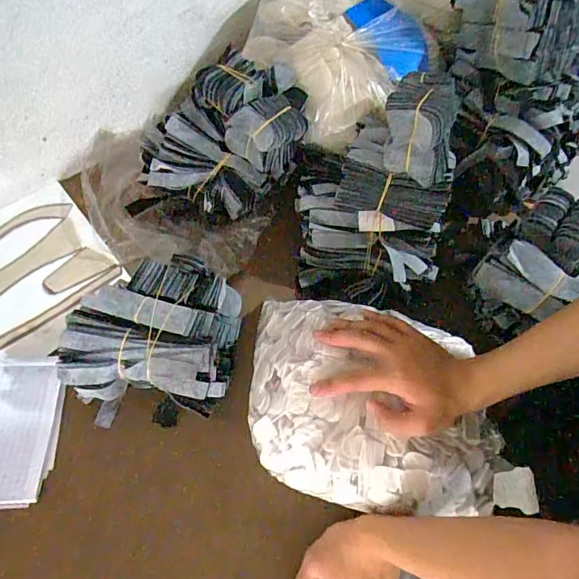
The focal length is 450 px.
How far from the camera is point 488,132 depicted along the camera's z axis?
2.111 feet

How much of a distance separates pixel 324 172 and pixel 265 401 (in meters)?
0.343

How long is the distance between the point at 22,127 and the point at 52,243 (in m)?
0.174

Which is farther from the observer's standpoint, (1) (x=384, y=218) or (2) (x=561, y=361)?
(1) (x=384, y=218)

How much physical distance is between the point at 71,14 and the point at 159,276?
0.394 meters

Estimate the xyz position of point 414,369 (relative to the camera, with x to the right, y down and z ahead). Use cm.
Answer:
(13.0, 8.2, 46.6)

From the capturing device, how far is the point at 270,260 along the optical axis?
69.6 centimetres

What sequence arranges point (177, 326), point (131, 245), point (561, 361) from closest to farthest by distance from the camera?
point (561, 361)
point (177, 326)
point (131, 245)

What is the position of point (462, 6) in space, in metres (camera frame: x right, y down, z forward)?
(0.247, -0.405, 0.609)

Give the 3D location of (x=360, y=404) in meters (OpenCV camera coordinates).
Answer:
(0.076, 0.121, 0.484)

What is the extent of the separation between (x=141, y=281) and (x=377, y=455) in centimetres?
35.0

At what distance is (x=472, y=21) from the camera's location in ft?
2.016

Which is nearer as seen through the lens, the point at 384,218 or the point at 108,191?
the point at 384,218

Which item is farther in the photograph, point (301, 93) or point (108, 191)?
point (108, 191)

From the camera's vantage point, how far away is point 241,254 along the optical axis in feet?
2.263

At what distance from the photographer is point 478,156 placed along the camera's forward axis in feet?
2.132

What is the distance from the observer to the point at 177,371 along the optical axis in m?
0.512

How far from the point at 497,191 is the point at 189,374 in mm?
524

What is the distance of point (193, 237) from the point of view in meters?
0.683

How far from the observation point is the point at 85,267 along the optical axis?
2.253ft

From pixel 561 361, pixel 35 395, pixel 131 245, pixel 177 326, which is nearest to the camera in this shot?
pixel 561 361

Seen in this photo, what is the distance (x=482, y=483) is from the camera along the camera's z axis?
20.22 inches

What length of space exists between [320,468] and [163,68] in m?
0.671
